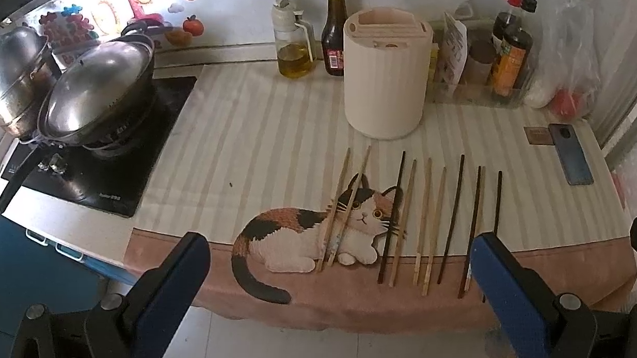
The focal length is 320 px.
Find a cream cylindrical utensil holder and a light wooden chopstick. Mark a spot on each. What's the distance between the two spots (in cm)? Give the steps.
Cream cylindrical utensil holder: at (386, 42), depth ~ 47.2 cm
Light wooden chopstick: at (360, 174), depth ~ 56.0 cm
Difference across the image ~ 21.6 cm
Depth difference = 56.0 - 47.2 = 8.8 cm
Total distance = sqrt(difference across the image**2 + depth difference**2) = sqrt(21.6**2 + 8.8**2) = 23.3 cm
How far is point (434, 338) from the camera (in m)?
1.010
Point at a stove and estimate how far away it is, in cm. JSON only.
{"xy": [108, 181], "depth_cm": 56.4}
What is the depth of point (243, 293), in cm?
43.8
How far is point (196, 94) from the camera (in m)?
0.719
